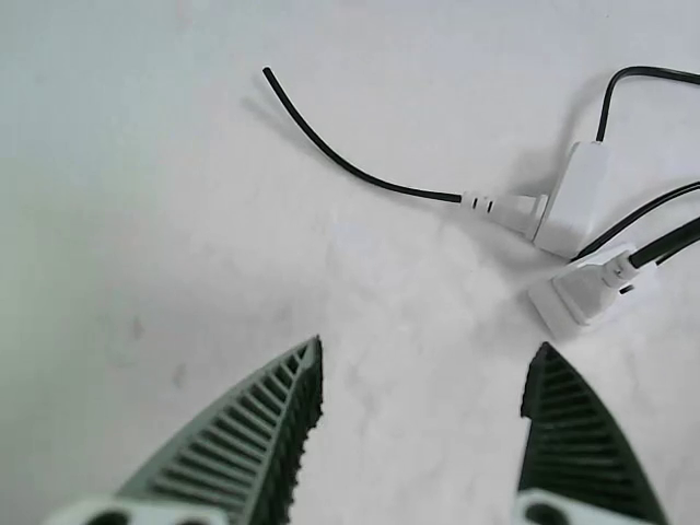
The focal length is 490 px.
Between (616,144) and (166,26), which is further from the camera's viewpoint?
(166,26)

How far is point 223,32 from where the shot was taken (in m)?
0.300

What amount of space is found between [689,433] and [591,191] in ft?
0.356

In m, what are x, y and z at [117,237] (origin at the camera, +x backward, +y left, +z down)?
(-0.245, 0.114, -0.013)

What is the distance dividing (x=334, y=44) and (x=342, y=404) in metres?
0.208

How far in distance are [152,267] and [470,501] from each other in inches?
6.87

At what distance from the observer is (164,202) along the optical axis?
9.92 inches

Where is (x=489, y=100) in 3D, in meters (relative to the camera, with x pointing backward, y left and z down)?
(-0.276, -0.078, -0.091)

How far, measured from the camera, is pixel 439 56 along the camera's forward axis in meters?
0.290

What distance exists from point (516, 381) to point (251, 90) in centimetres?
20.8

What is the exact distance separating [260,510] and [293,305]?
15.2cm

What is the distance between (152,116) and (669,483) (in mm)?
302

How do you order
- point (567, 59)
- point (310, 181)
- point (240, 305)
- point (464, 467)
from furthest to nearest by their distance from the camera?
point (567, 59)
point (310, 181)
point (240, 305)
point (464, 467)

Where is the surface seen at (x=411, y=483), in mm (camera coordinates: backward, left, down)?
(-198, -25, 88)

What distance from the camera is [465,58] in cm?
28.8

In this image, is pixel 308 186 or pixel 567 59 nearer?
pixel 308 186

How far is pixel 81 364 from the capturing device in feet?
0.720

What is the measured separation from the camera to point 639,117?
0.884 feet

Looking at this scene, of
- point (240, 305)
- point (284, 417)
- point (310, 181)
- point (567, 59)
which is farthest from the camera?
point (567, 59)

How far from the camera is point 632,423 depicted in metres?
0.206

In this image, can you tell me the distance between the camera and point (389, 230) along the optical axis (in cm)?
24.4

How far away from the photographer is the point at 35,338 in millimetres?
225
